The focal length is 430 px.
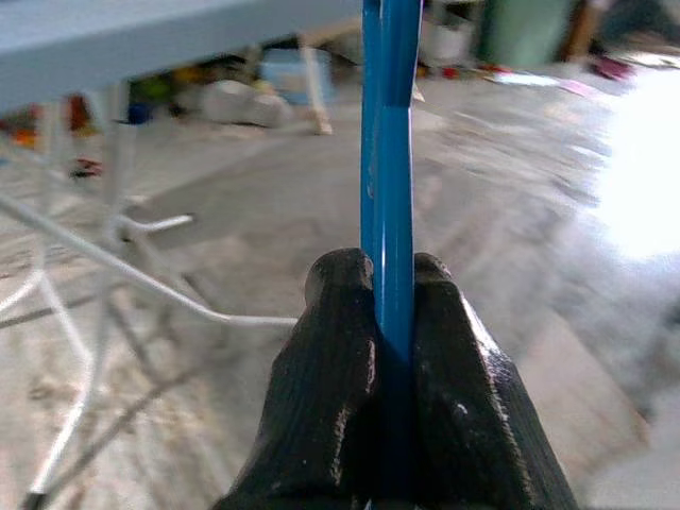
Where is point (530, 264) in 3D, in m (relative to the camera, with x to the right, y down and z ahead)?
(0.512, 0.027, 1.157)

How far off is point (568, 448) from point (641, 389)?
8.89 inches

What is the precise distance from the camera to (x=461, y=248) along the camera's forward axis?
1204 millimetres

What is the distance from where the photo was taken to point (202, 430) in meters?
0.852

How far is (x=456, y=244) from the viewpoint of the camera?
1215 millimetres

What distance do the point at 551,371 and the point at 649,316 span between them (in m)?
0.320

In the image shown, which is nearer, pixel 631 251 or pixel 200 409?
pixel 200 409

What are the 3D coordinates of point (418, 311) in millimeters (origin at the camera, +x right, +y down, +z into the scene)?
(13, 9, 70)

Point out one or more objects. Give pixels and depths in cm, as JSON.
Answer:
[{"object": "blue bar", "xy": [384, 159], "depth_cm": 7.6}]

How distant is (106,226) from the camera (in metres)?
0.686

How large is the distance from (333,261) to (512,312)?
1.052 meters

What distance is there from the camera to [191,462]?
81.2 centimetres

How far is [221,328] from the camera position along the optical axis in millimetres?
1020

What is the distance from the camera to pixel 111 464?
0.812 m

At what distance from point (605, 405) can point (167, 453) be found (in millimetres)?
874

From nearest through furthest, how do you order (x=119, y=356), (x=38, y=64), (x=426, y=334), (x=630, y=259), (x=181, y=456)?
(x=426, y=334), (x=38, y=64), (x=181, y=456), (x=119, y=356), (x=630, y=259)

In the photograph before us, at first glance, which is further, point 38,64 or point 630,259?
point 630,259

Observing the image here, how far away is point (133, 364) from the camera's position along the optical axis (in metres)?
0.958
